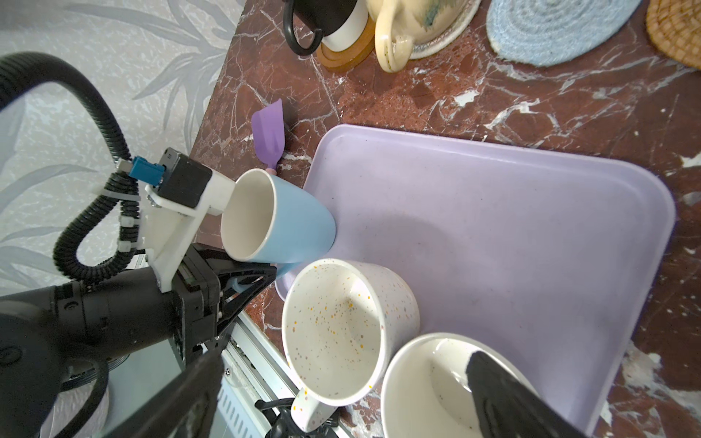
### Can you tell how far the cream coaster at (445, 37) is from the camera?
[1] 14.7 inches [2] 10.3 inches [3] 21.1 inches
2

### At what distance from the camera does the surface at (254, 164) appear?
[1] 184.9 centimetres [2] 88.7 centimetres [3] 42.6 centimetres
3

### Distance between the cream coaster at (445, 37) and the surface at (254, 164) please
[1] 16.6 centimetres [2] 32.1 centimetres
2

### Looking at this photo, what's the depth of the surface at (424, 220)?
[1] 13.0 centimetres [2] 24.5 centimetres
2

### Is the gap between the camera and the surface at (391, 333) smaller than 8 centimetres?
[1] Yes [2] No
2

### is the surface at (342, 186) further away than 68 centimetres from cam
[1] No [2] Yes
1

